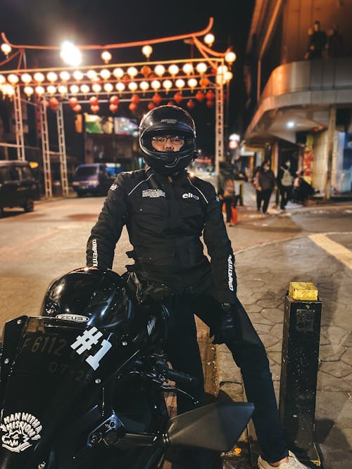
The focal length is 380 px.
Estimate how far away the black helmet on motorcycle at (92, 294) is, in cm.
151.0
